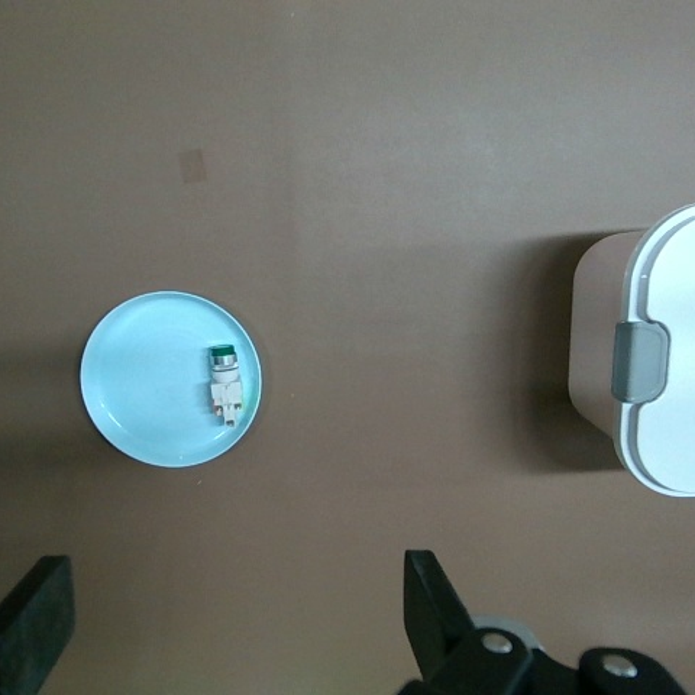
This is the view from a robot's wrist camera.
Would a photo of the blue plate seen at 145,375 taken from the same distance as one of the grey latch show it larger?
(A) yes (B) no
A

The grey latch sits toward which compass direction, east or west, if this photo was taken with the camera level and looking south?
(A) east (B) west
B

